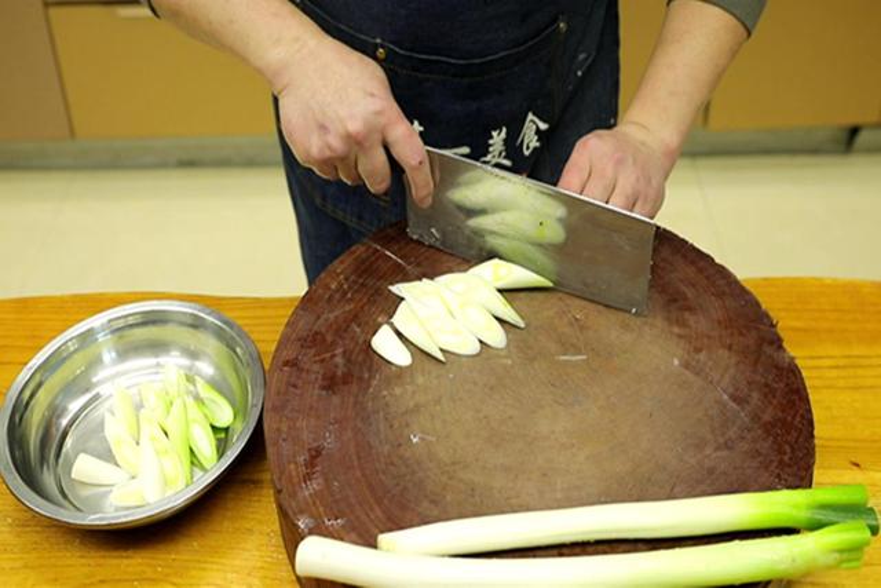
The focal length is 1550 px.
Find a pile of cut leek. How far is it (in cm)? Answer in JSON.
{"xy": [454, 311], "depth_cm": 123.4}
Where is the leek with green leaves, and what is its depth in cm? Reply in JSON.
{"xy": [638, 519], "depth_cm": 106.7}
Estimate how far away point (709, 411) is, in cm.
115.4
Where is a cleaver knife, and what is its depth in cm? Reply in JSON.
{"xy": [537, 230], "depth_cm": 125.2}
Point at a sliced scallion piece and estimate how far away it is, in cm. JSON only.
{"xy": [508, 276], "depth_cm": 126.2}
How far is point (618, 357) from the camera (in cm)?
119.9
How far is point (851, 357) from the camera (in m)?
1.31
